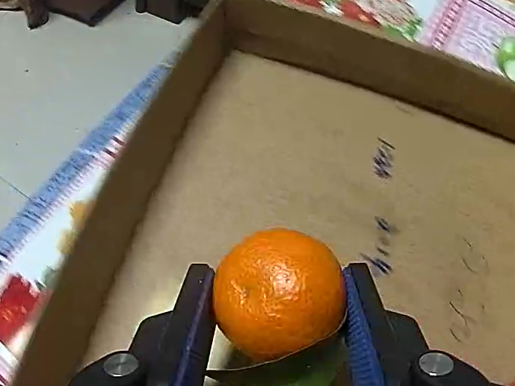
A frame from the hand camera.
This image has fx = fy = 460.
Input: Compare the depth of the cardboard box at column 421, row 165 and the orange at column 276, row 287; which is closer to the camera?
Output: The orange, it seems.
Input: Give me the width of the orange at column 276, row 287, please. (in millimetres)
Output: Something like 32 millimetres.
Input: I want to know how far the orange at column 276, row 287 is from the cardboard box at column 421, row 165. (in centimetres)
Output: It's about 14.8 centimetres.
